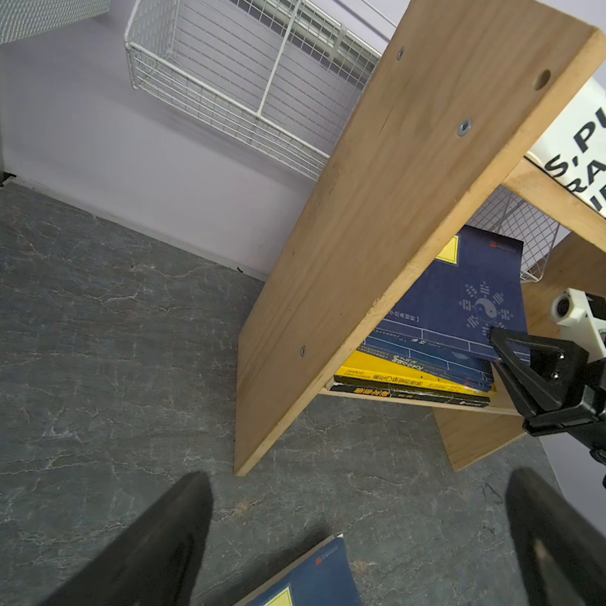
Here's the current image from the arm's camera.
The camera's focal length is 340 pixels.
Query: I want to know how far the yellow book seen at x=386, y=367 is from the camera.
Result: 31.6 centimetres
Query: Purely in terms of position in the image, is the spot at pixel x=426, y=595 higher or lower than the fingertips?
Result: lower
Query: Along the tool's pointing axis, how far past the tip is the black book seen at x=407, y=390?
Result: 20.2 centimetres
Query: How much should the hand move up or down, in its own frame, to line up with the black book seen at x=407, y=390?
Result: down by 14.0 centimetres
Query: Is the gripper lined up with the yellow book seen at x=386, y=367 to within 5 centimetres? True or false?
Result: false
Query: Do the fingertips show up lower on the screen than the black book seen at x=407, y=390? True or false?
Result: true
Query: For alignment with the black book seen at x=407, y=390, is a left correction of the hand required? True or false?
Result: false
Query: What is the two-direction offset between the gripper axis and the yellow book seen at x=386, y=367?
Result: right by 3.4 centimetres, down by 10.7 centimetres
